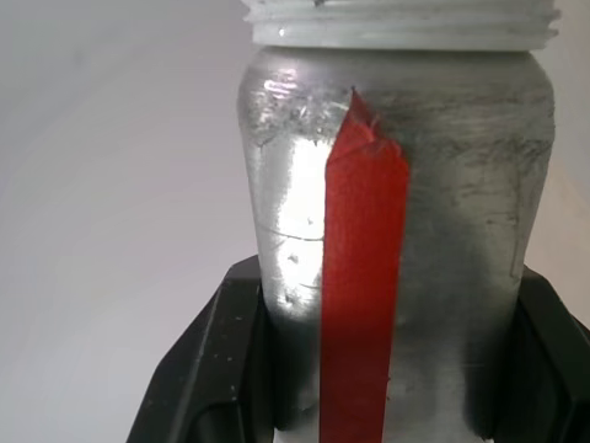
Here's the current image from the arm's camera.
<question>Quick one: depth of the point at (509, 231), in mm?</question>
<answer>I'd say 62 mm.</answer>
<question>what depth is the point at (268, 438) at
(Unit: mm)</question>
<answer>Roughly 75 mm.</answer>
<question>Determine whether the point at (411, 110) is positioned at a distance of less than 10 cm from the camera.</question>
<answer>Yes</answer>
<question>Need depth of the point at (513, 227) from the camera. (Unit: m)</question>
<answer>0.062 m from the camera.</answer>
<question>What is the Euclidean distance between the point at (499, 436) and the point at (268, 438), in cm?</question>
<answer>Close to 3.8 cm.</answer>
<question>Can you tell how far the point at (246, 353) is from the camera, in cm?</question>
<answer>6.5 cm from the camera.</answer>
